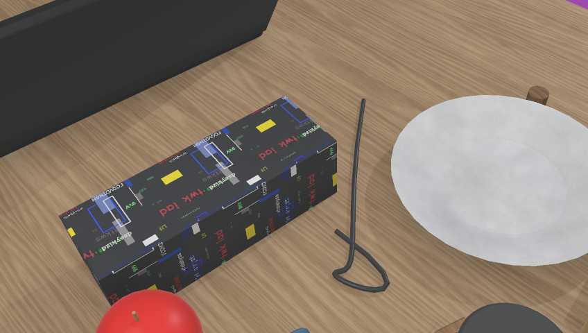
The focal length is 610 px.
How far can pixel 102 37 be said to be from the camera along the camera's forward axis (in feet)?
1.675

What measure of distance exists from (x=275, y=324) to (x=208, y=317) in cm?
5.4

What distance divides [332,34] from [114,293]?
1.337 ft

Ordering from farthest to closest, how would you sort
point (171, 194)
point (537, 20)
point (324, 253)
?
point (537, 20)
point (324, 253)
point (171, 194)

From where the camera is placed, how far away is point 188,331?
0.410 metres

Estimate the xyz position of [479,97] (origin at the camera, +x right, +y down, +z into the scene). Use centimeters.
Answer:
(18.2, -6.8, 59.8)

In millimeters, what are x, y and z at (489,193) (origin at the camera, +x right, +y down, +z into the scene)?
(173, 24, 540)

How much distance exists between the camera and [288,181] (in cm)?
49.7

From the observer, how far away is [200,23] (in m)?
0.596

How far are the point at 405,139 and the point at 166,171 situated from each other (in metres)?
0.222

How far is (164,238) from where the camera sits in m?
0.447

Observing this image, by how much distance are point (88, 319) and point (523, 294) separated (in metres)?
0.343

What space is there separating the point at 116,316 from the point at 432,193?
0.286 meters

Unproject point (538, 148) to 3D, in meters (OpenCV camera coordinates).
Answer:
(0.229, -0.017, 0.571)

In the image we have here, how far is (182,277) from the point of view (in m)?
0.485

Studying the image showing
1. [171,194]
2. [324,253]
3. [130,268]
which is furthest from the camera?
[324,253]

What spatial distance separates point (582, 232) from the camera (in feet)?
1.624

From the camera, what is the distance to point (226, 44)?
0.686 metres

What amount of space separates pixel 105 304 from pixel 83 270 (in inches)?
1.62

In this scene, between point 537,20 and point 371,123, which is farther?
point 537,20

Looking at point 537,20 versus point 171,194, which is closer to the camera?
point 171,194

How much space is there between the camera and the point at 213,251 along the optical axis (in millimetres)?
491

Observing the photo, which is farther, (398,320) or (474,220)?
(474,220)
